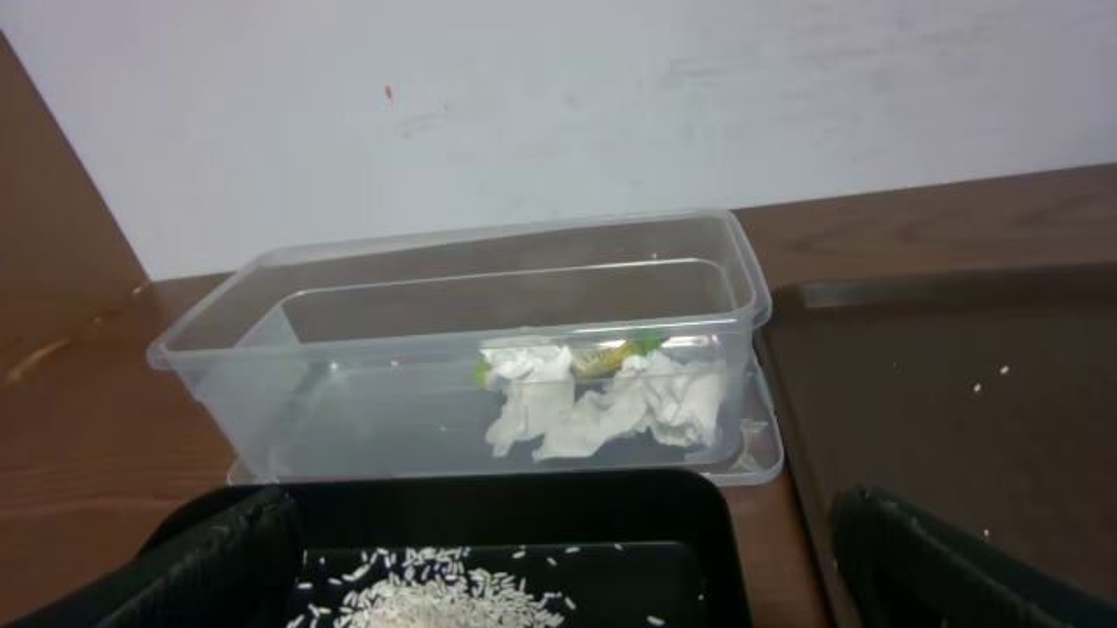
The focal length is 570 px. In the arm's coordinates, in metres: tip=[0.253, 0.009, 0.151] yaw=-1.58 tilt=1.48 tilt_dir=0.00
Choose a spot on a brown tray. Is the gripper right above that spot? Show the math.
Brown tray: at (882, 348)
Going straight down, the gripper lands: below the picture
Error right in the picture: about 0.194 m
Error up in the picture: about 0.243 m
Picture right, in the arm's axes = (cos(yaw), sin(yaw)) = (cos(-1.58), sin(-1.58)) = (-0.009, -1.000)
Picture up, in the arm's axes = (-sin(yaw), cos(yaw)) = (1.000, -0.009)
Move = error right * picture right + error up * picture up = 0.194 * (-0.009, -1.000) + 0.243 * (1.000, -0.009) = (0.241, -0.196) m
Goal = tip + move = (0.253, 0.009) + (0.241, -0.196) = (0.494, -0.187) m
Distance to move = sqrt(0.241^2 + (-0.196)^2) = 0.311 m
Lined up (within 0.02 m)? 0.311 >= 0.02, so no
